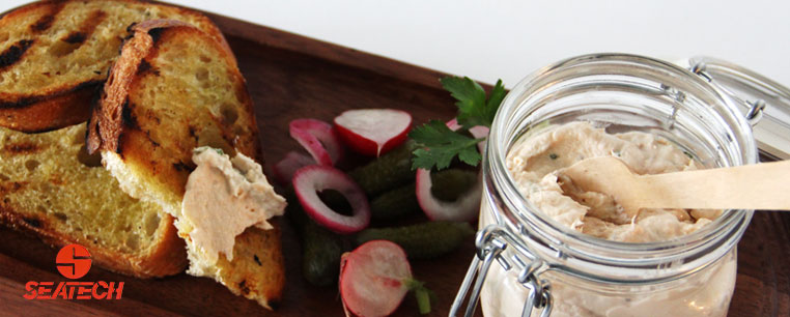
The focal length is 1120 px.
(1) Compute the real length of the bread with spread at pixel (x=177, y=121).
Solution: It's 12.0 cm long.
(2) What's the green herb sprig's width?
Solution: Probably around 3.4 cm.
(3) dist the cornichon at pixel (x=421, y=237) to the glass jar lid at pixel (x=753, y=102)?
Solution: Roughly 13.9 cm in a straight line.
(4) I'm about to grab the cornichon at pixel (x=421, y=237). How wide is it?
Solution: I'd say 1.4 cm.
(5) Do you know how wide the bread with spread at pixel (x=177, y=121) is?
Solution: Maybe 6.0 cm.
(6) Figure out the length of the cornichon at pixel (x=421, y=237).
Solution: About 4.6 cm.
